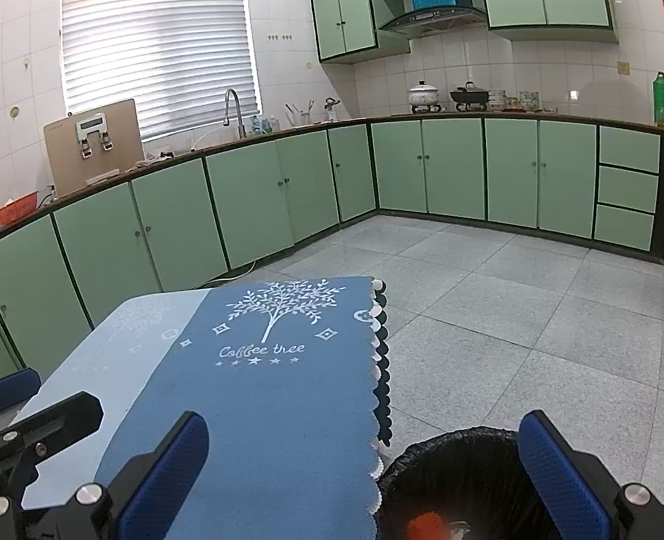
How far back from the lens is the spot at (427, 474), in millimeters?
549 mm.
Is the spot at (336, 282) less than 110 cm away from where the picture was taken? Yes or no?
Yes.
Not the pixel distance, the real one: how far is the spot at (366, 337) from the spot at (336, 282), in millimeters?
197 mm.
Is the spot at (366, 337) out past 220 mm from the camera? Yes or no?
Yes.
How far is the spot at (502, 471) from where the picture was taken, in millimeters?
535 mm.
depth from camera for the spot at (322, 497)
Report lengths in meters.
0.294 m.
